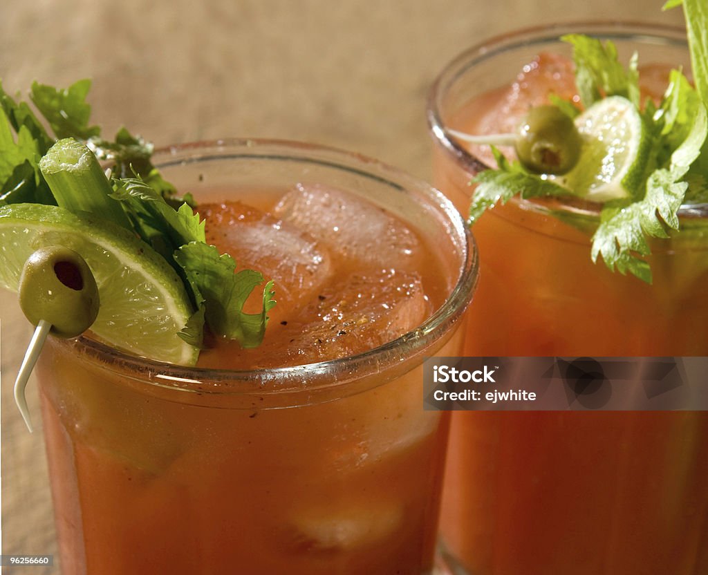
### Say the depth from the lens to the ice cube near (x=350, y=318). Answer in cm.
Estimated at 32.1 centimetres.

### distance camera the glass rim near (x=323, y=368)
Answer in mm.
About 297 millimetres from the camera.

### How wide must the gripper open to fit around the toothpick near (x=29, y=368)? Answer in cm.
About 0.2 centimetres.

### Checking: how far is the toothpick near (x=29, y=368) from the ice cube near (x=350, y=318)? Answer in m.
Approximately 0.068 metres.

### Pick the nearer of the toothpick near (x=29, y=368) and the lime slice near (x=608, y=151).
The toothpick is nearer.

